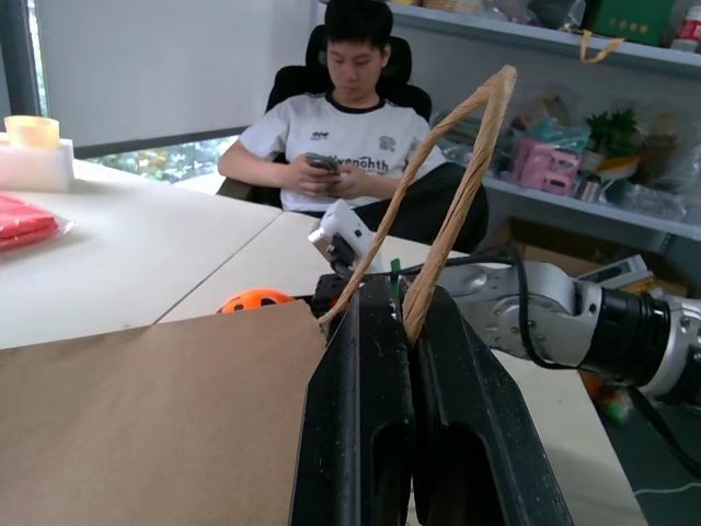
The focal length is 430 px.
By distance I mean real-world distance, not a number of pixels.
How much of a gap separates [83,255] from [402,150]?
0.845m

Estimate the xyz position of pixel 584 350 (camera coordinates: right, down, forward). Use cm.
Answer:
(14.8, 5.5, 27.4)

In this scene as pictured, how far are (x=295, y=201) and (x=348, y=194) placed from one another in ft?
0.464

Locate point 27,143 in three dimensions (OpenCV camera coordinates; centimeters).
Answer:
(-43.9, -16.4, 57.7)

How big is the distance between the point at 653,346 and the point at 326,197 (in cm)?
84.8

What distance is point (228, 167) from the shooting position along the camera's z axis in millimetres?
1115

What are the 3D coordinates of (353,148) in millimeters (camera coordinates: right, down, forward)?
(4, -297, 1109)

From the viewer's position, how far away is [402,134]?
114.2 centimetres

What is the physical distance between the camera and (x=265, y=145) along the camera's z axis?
1.114 meters

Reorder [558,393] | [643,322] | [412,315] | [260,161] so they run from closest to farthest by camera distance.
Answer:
[412,315], [643,322], [558,393], [260,161]

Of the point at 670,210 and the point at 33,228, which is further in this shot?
the point at 670,210

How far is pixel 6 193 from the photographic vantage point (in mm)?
554

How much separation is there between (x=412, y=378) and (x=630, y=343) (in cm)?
26.2

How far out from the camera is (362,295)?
0.262ft

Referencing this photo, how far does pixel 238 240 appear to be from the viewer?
22.88 inches

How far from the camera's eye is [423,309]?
71 mm

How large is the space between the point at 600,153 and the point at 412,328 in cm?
151.4

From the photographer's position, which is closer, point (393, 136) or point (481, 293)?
point (481, 293)

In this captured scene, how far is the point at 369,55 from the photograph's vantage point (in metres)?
1.024

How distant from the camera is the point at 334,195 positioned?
3.392 ft

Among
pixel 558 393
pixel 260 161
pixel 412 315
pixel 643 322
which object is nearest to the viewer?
pixel 412 315

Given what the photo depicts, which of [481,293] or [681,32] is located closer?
[481,293]

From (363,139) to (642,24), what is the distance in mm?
794
